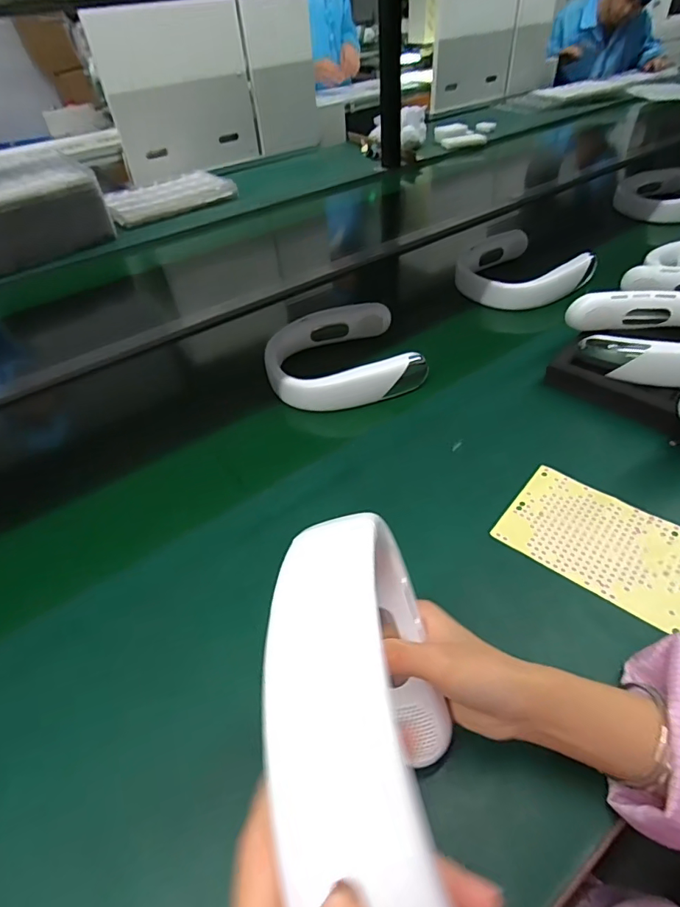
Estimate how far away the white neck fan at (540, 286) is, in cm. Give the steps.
Edges: (462, 255), (576, 292)
True size ≈ 20.0 cm
Size in the image = √((576 − 462)² + (292 − 255)²) = 120 px
Focal length ≈ 480 px
Depth = focal length × true size ÷ size in the image = 480 × 20.0 ÷ 120 = 80.0 cm
